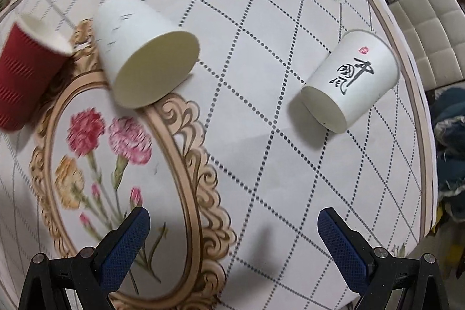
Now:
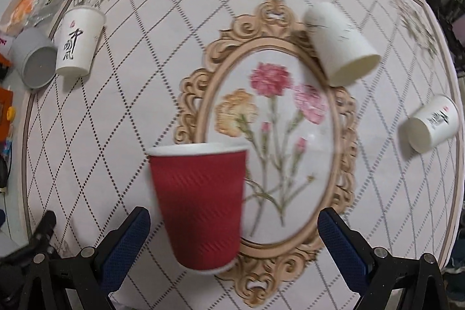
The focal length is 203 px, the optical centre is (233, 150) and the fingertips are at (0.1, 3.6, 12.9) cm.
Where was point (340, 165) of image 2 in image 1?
[196, 201]
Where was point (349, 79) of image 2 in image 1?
[165, 80]
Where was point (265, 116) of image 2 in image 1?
[90, 178]
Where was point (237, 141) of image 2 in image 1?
[80, 212]
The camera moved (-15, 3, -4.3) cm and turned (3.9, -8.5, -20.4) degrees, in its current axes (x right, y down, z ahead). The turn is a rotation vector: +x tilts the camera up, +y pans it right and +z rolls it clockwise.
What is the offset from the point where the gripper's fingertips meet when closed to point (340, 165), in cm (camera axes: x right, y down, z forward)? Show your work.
In image 1: (196, 201)
Lens distortion: too large to triangulate
Depth by eye ~ 21.6 cm
Right of the camera ~ 12.7 cm
Down from the camera ~ 1.7 cm
Offset = (right, down, depth) - fingertips = (12.7, 1.7, 21.6) - (0.1, 3.6, 12.9) = (12.6, -1.9, 8.7) cm
Between the fingers? no
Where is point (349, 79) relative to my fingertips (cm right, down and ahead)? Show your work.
In image 1: (165, 80)
Lens distortion: too large to triangulate
Depth by eye ~ 20.4 cm
Right of the camera ~ 14.0 cm
Down from the camera ~ -8.6 cm
Offset = (right, down, depth) - fingertips = (14.0, -8.6, 20.4) - (0.1, 3.6, 12.9) = (13.9, -12.2, 7.5) cm
Between the fingers? no
